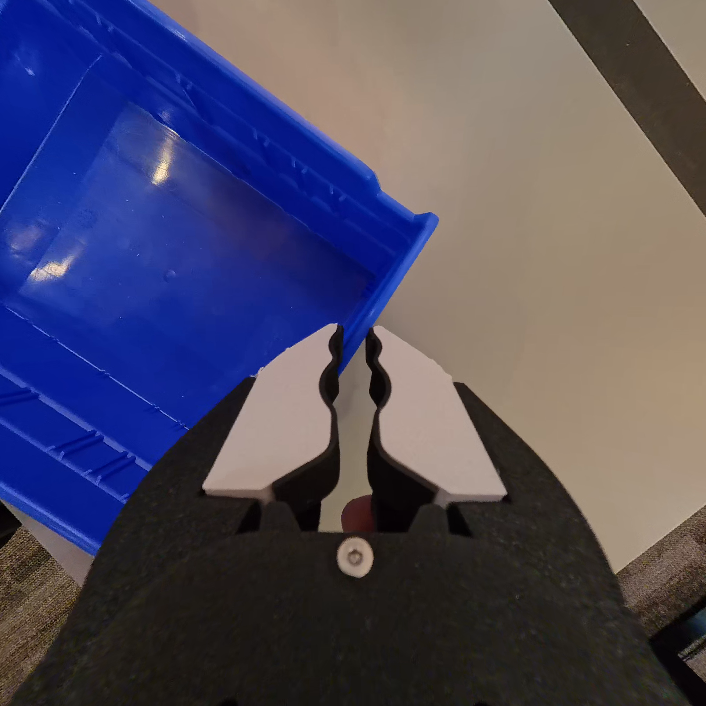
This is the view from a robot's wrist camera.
Input: depth of the spot at pixel [598, 257]
Output: around 22.7 centimeters
Input: Tell me how far it is between the spot at pixel [598, 257] and the spot at pixel [70, 568].
Output: around 48.7 centimeters
Input: Estimate how far from the lens the spot at pixel [70, 568] is.
Output: around 24.2 centimeters
Input: Is the spot at pixel [141, 142] less than 10 centimeters out from the lens? Return a boolean.
Output: false
Input: Judge whether the spot at pixel [32, 174] lies more than 10 centimeters away from the camera. Return a boolean.
Output: true
